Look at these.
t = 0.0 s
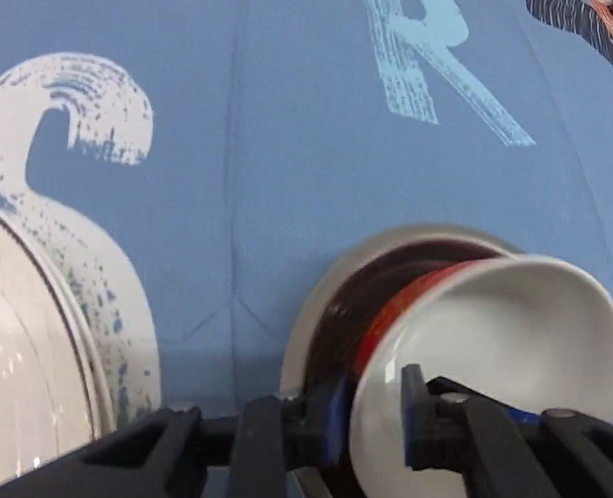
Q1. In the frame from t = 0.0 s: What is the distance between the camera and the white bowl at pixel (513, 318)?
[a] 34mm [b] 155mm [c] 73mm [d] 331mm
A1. [b] 155mm

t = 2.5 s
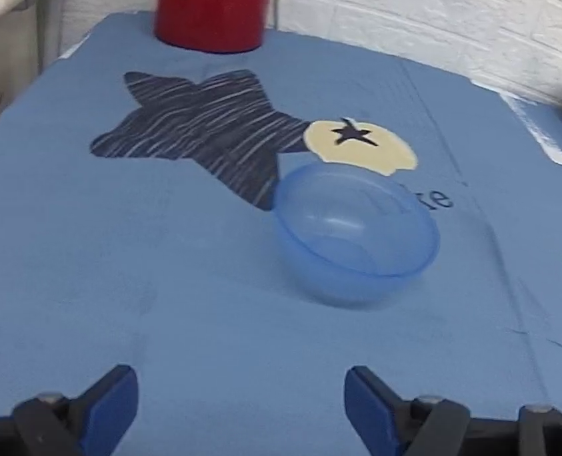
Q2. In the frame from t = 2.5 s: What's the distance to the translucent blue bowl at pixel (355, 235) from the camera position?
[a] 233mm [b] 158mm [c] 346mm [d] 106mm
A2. [c] 346mm

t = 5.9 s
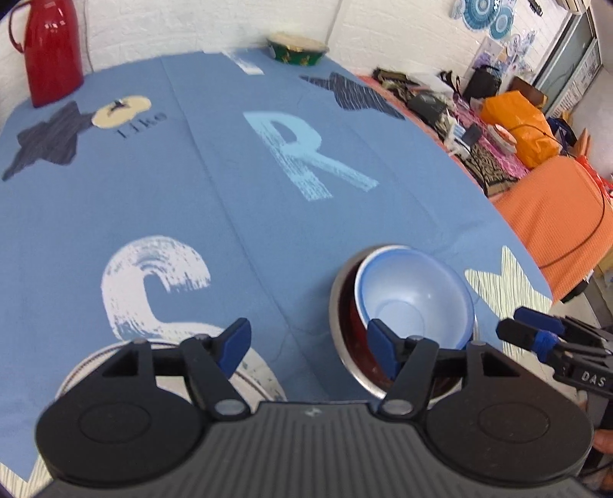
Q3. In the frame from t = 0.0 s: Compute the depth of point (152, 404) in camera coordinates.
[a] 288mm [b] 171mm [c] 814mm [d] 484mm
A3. [b] 171mm

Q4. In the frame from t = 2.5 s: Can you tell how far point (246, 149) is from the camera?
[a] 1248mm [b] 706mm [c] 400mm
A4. [c] 400mm

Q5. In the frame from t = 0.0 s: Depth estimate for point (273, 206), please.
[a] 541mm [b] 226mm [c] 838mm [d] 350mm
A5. [b] 226mm

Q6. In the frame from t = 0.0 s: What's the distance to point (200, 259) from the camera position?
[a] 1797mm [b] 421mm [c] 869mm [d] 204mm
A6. [d] 204mm

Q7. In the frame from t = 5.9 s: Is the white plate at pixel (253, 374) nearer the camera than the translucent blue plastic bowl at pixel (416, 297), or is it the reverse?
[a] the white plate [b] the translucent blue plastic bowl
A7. [a] the white plate

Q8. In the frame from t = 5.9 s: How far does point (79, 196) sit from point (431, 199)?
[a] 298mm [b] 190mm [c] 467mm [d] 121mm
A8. [c] 467mm

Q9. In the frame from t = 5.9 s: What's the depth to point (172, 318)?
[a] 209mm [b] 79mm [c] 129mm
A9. [a] 209mm

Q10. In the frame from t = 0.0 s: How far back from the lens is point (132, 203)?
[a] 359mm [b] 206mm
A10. [b] 206mm

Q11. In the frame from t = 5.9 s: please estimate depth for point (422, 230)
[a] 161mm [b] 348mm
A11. [b] 348mm

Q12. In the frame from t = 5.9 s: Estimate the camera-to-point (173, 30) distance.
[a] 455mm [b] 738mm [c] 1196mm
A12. [a] 455mm

